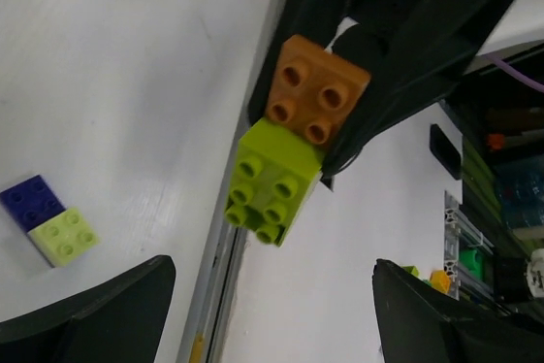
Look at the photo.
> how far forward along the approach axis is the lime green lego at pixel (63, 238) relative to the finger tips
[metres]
Approx. 0.078 metres.
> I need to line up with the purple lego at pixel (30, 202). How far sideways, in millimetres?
It comes to 177 millimetres left.
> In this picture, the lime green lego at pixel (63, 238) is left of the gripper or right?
Left, that's it.
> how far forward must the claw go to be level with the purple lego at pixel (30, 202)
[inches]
Roughly 4.0 inches.
